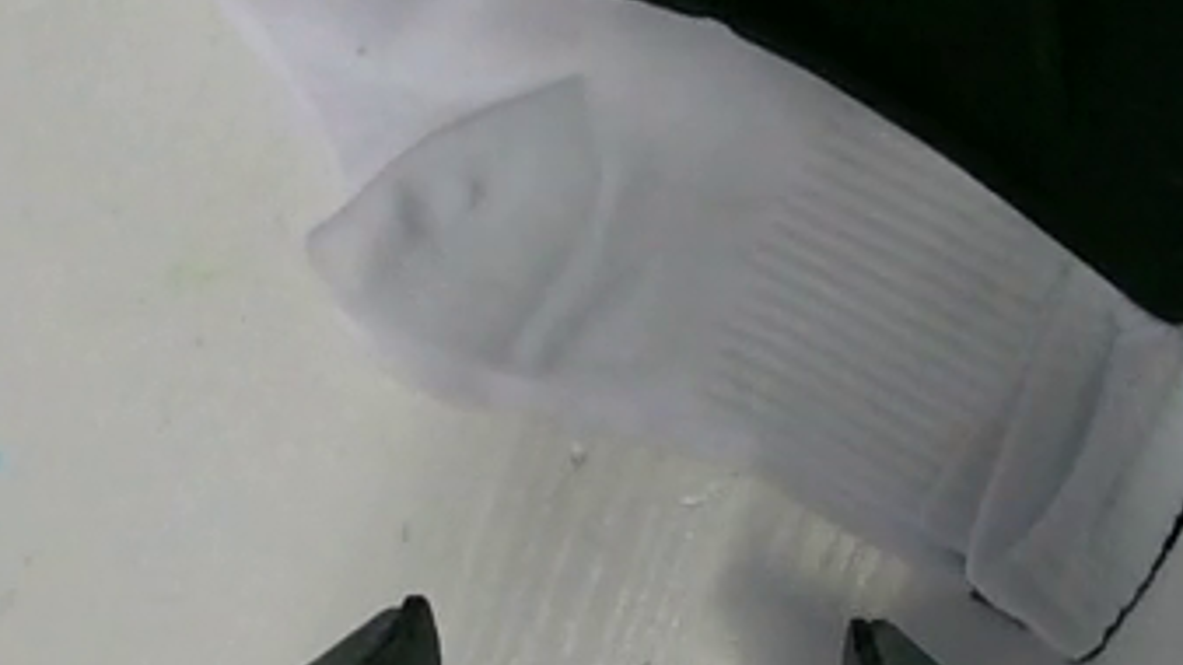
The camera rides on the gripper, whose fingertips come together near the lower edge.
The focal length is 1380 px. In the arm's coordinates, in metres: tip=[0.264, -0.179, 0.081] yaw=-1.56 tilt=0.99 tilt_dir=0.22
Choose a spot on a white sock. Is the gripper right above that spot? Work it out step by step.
White sock: pixel (621, 225)
Where the gripper would land: (792, 627)
Error right in the picture ≈ -0.028 m
Error up in the picture ≈ 0.065 m
Picture right, in the arm's axes = (cos(yaw), sin(yaw)) = (cos(-1.56), sin(-1.56)) = (0.011, -1.000)
Picture up, in the arm's axes = (-sin(yaw), cos(yaw)) = (1.000, 0.011)
Move = error right × picture right + error up × picture up = -0.028 × (0.011, -1.000) + 0.065 × (1.000, 0.011) = (0.065, 0.029) m
Goal = tip + move = (0.264, -0.179) + (0.065, 0.029) = (0.329, -0.150) m
Length of the move = √(0.065² + 0.029²) = 0.071 m
Lined up (within 0.02 m)? 0.071 ≥ 0.02, so no
